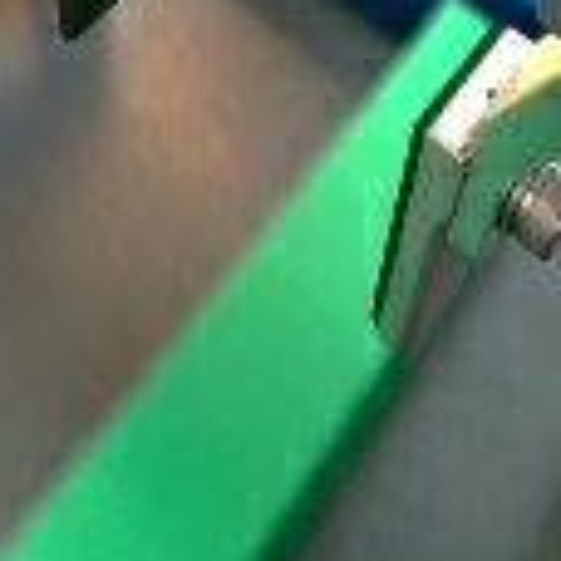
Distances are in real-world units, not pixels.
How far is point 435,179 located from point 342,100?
14.8 cm

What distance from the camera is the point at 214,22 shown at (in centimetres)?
27.1

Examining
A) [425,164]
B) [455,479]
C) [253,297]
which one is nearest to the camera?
[425,164]

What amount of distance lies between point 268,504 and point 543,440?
0.090 metres

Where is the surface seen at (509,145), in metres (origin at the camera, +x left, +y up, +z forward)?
(-0.030, 0.014, 0.108)

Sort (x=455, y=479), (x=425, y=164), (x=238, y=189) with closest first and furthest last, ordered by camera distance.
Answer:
1. (x=425, y=164)
2. (x=455, y=479)
3. (x=238, y=189)

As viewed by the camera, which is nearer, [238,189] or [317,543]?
[317,543]

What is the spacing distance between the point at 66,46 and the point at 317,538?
0.152 metres

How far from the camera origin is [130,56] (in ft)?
0.854

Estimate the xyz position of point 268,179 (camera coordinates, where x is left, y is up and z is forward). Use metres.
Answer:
(0.004, 0.024, 0.242)

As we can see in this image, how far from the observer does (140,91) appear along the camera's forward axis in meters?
0.254

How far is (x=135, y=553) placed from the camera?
0.150m

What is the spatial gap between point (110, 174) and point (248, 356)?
0.288 feet

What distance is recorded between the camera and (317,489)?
178mm

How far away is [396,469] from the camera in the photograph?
20.4cm

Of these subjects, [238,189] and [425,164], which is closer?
[425,164]

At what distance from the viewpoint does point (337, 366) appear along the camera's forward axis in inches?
6.82

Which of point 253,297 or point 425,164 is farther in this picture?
point 253,297

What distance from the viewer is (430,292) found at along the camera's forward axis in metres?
0.132

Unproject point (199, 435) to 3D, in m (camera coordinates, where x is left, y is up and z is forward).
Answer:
(0.018, -0.025, 0.163)

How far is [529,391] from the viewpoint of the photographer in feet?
0.715

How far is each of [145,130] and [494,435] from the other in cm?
12.6

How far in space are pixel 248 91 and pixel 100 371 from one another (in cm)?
9.2
